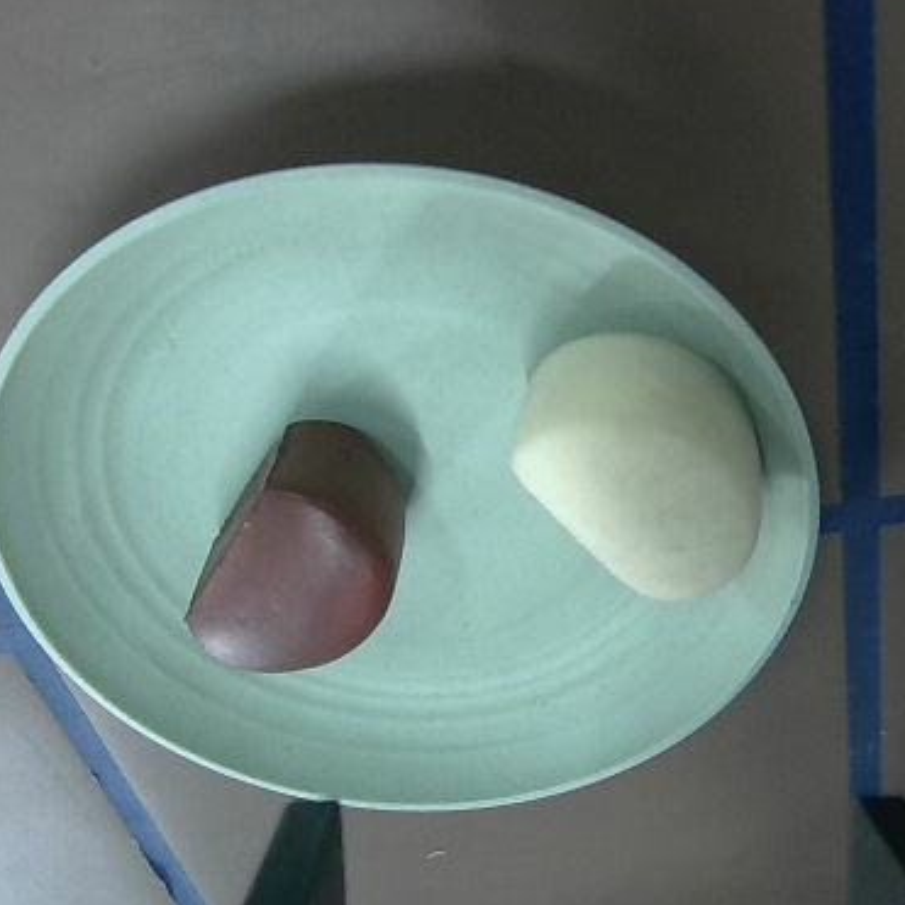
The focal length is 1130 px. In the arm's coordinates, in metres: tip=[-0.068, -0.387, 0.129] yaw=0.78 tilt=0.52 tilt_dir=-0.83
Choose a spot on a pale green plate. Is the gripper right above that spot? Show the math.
Pale green plate: pixel (391, 301)
Spot straight below the gripper: (572, 458)
Error right in the image: about -0.040 m
Error up in the image: about 0.017 m
Image right, in the arm's axes = (cos(yaw), sin(yaw)) = (cos(0.78), sin(0.78)) = (0.711, 0.703)
Image up, in the arm's axes = (-sin(yaw), cos(yaw)) = (-0.703, 0.711)
Move = error right * image right + error up * image up = -0.040 * (0.711, 0.703) + 0.017 * (-0.703, 0.711) = (-0.040, -0.016) m
New position = tip + move = (-0.068, -0.387) + (-0.040, -0.016) = (-0.108, -0.403) m
Distance to move = sqrt((-0.040)^2 + (-0.016)^2) = 0.043 m
Lined up (within 0.02 m)? 0.043 >= 0.02, so no
